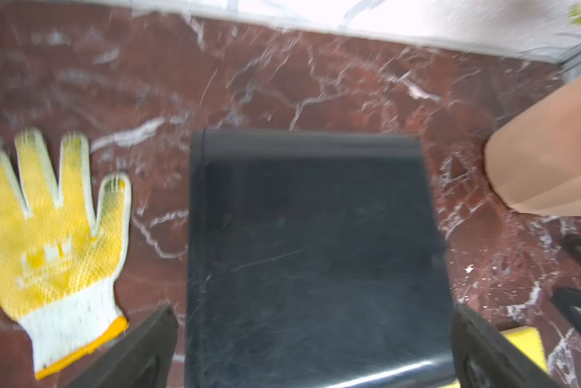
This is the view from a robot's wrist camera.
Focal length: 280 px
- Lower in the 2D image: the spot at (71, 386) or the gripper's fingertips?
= the spot at (71, 386)
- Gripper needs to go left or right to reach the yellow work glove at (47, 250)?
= left
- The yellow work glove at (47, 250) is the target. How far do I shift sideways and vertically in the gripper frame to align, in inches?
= 10.9 to the left, 4.7 down
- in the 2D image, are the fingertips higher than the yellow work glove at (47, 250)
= no
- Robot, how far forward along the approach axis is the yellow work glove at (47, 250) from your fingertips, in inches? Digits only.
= 6.2
